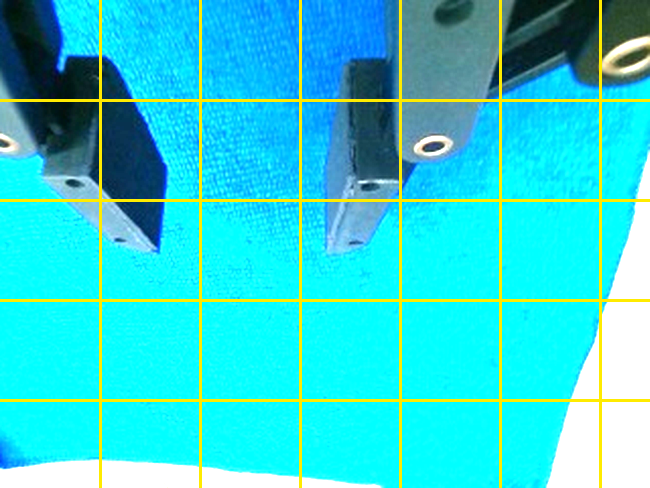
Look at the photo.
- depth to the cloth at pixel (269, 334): 0.172 meters
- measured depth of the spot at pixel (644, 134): 0.117 meters
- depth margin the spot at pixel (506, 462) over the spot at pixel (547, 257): 0.046 meters
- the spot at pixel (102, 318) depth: 0.183 meters
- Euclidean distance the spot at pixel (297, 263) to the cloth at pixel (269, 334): 0.037 meters
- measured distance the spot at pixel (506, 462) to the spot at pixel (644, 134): 0.135 meters
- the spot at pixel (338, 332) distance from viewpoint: 0.166 meters
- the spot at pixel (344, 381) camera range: 0.176 meters
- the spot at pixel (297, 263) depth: 0.153 meters
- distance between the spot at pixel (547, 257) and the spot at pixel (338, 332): 0.074 meters
